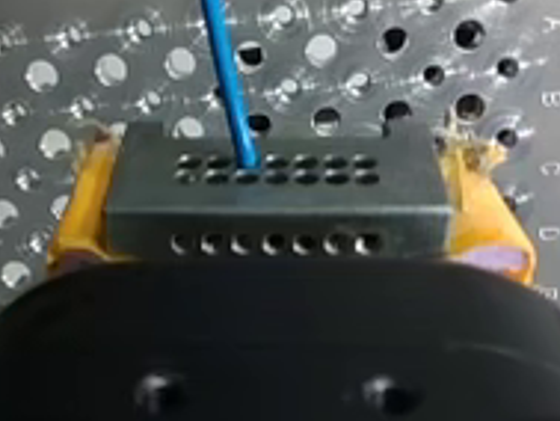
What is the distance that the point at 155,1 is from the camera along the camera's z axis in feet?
0.811

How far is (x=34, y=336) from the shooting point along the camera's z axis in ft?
0.272

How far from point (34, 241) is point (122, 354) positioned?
0.661 feet

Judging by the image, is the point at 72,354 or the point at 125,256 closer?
the point at 72,354

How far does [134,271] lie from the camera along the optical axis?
92 millimetres

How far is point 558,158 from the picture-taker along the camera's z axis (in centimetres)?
26.0

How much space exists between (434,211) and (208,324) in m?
0.047

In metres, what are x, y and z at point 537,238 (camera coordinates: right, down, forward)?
(0.077, 0.009, 0.268)

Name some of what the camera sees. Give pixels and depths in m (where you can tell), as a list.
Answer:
- grey connector (274, 226): 0.121 m
- thin blue cable (214, 13)

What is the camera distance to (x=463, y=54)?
25.1 centimetres

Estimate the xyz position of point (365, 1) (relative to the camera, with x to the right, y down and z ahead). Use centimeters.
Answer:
(2.3, -5.7, 24.7)

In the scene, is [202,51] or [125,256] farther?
[202,51]

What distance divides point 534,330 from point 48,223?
8.15 inches

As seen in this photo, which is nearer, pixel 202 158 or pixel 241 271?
pixel 241 271

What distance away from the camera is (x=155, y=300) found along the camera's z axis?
0.087 metres

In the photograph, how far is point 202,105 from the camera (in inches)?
10.10

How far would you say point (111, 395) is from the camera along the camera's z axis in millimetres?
75

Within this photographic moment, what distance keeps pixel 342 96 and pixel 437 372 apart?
18.3 centimetres
